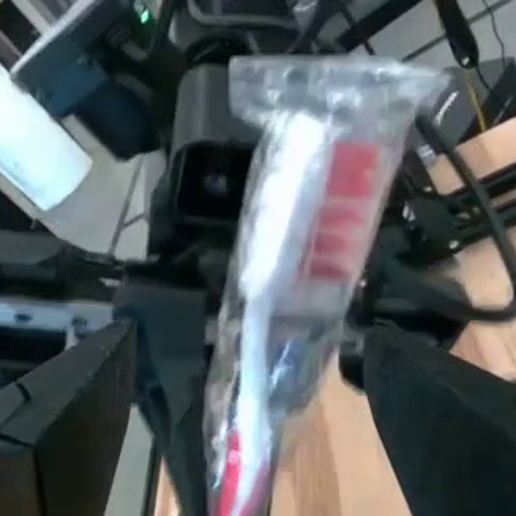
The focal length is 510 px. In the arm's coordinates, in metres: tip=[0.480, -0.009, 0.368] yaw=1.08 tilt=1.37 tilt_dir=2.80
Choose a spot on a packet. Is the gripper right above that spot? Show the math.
Packet: pixel (303, 267)
Going straight down, the gripper lands at: (250, 340)
Error right in the image ≈ 0.019 m
Error up in the image ≈ 0.001 m
Image right, in the arm's axes = (cos(yaw), sin(yaw)) = (cos(1.08), sin(1.08)) = (0.471, 0.882)
Image up, in the arm's axes = (-sin(yaw), cos(yaw)) = (-0.882, 0.471)
Move = error right × image right + error up × image up = 0.019 × (0.471, 0.882) + 0.001 × (-0.882, 0.471) = (0.008, 0.017) m
Goal = tip + move = (0.480, -0.009) + (0.008, 0.017) = (0.488, 0.008) m
Distance to move = √(0.008² + 0.017²) = 0.019 m
Lined up (within 0.02 m)? 0.019 < 0.02, so yes
